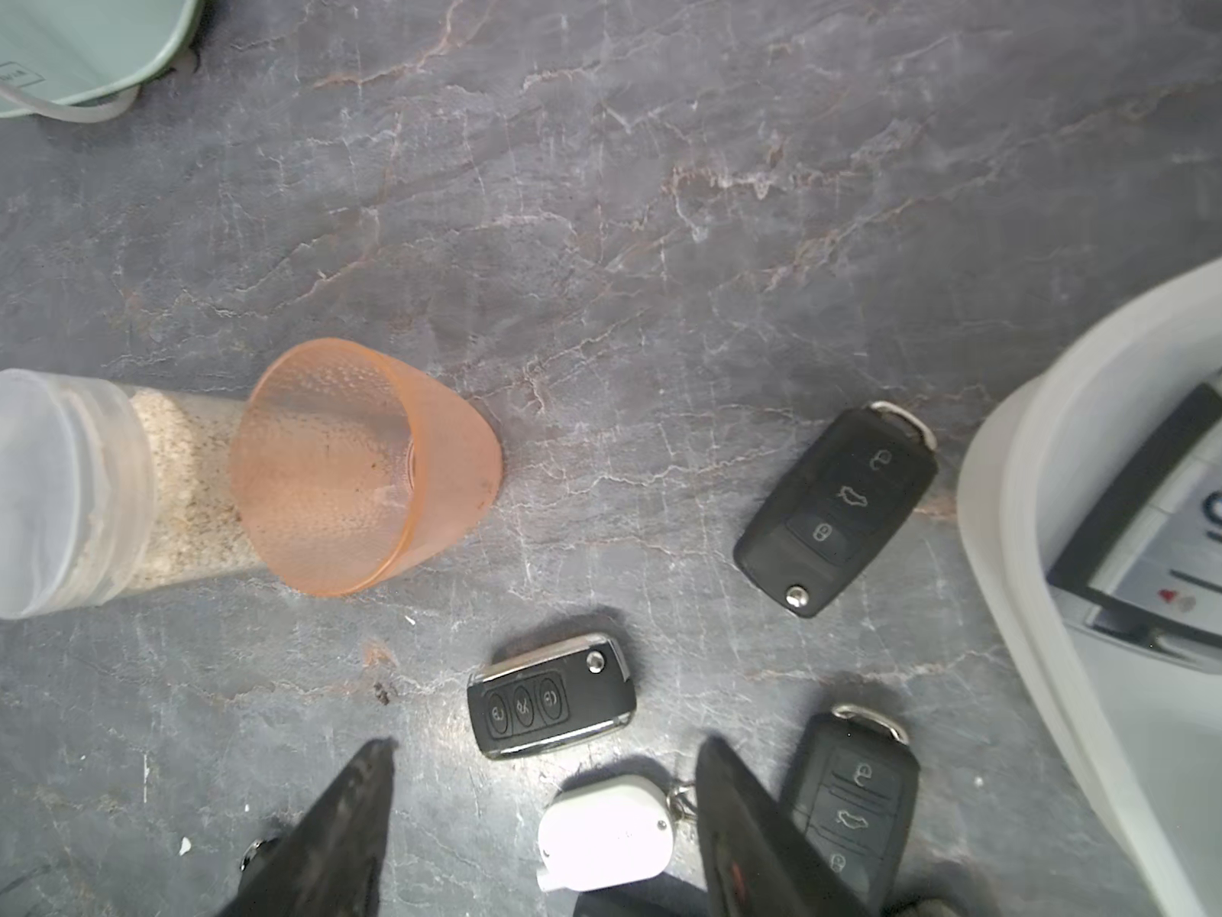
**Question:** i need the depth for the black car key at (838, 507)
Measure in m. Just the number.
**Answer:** 0.162

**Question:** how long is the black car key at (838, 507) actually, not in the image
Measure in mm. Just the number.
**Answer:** 72

